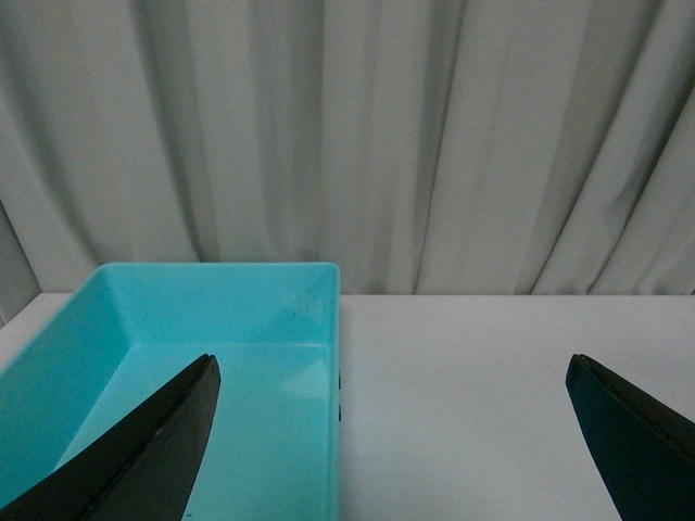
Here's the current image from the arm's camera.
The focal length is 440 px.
- farther object (point [464, 364] | point [516, 469]): Point [464, 364].
- point [327, 215] z-depth: 505mm.
- camera depth of point [361, 94]: 424mm.
- sensor-to-point [280, 24] distance: 398mm.
- point [290, 335] distance from viewpoint: 477mm.
